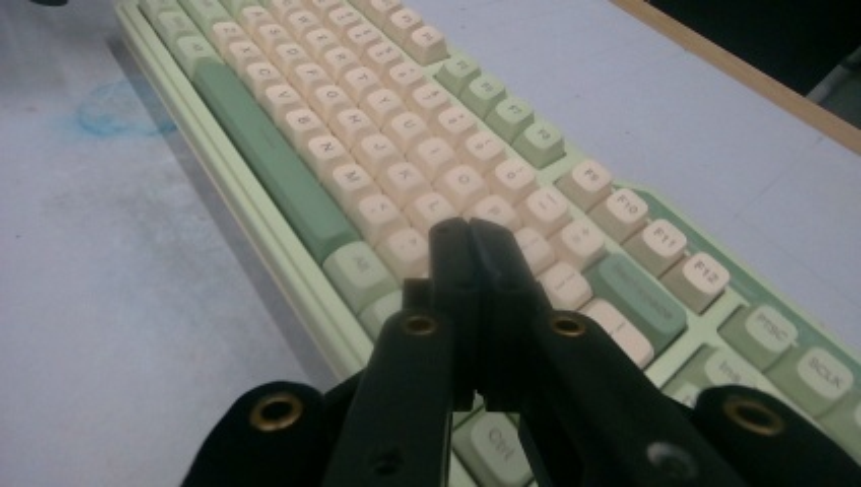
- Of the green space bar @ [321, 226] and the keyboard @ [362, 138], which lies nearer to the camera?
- The green space bar
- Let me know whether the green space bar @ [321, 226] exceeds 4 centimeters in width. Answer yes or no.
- No
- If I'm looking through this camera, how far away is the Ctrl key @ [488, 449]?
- Roughly 12.1 centimeters
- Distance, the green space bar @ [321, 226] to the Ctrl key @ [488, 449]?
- Roughly 9.0 centimeters
